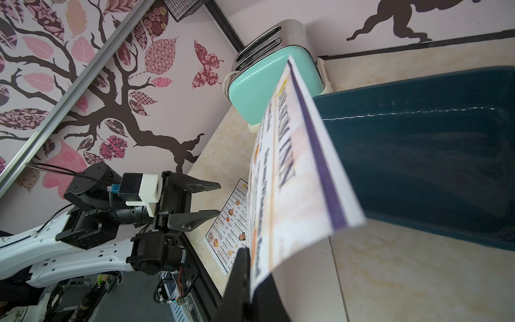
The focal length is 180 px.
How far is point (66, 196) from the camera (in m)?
0.294
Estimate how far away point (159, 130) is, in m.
0.741
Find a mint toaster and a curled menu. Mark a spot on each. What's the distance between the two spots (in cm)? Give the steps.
Mint toaster: at (260, 63), depth ~ 44.8 cm
Curled menu: at (303, 204), depth ~ 5.7 cm
Offset across the image ~ 22.7 cm
Depth offset = 44.8 - 5.7 = 39.1 cm
Distance = sqrt(offset across the image**2 + depth offset**2) = sqrt(22.7**2 + 39.1**2) = 45.2 cm
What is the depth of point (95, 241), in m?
0.350
